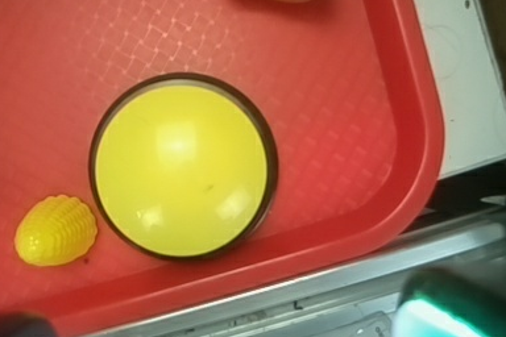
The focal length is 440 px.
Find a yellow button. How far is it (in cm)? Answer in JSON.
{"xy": [183, 150], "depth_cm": 17.0}
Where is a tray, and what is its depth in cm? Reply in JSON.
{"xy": [73, 21], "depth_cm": 20.1}
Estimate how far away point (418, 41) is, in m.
0.19
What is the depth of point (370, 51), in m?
0.21
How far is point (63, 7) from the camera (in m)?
0.20
